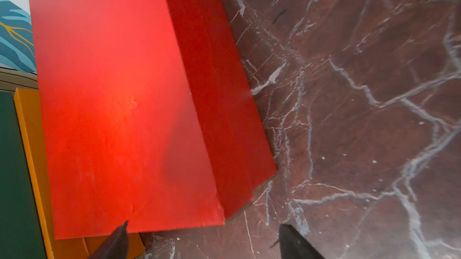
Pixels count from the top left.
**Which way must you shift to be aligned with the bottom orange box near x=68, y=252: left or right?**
Looks like left.

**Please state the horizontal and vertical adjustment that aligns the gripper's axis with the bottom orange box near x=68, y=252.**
Shift 7.0 in to the left and 6.4 in down.

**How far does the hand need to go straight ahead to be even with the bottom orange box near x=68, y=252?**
Roughly 3.6 in.

